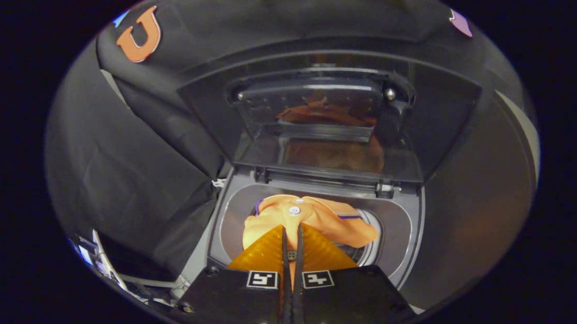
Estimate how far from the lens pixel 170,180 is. 33.8 in, roughly.
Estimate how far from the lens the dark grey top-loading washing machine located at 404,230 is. 7.1 in, roughly.
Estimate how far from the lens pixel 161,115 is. 25.5 in, roughly.
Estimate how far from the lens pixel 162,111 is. 24.7 in, roughly.
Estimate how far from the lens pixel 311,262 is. 3.2 in, roughly.
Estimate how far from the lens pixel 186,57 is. 14.3 in, roughly.
